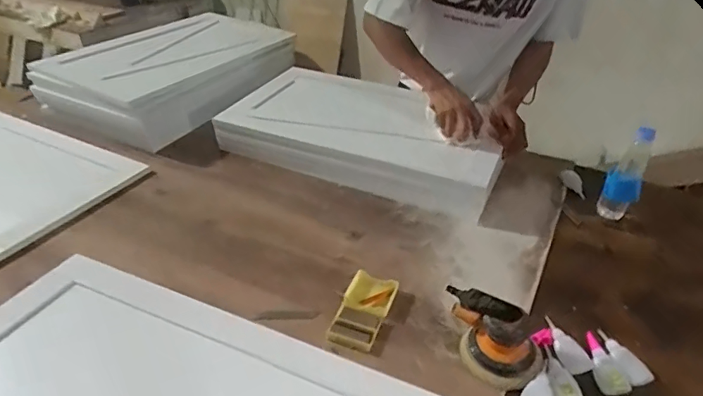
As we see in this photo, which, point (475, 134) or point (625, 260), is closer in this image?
point (625, 260)

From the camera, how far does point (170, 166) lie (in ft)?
3.581

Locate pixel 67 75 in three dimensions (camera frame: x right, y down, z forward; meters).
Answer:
(-0.671, -0.289, 1.168)

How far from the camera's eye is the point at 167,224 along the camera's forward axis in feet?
3.278

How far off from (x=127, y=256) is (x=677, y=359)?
954 millimetres

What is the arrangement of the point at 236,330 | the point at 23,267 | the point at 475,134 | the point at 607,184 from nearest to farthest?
the point at 236,330, the point at 23,267, the point at 607,184, the point at 475,134

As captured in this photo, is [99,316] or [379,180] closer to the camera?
[99,316]

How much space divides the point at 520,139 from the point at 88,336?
1.011m

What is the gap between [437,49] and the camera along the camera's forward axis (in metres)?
1.409

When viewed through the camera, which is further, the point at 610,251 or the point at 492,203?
the point at 492,203

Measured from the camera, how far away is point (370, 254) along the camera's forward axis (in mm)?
965

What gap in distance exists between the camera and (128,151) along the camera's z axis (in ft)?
3.930

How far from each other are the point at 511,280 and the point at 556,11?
81.6 centimetres

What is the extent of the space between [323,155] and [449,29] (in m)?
0.531

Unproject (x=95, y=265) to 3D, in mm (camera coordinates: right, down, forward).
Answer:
(-413, 110, 797)

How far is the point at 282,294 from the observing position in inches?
33.09

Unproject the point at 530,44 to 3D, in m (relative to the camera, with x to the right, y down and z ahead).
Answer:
(0.498, -0.428, 1.372)

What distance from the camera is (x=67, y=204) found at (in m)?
1.120

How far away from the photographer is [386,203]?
1122 millimetres

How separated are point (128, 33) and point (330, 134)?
0.845 m

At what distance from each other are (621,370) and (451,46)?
3.108ft

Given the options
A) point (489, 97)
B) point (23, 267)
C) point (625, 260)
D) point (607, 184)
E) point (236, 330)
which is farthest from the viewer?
point (489, 97)

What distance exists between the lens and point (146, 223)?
3.281 ft
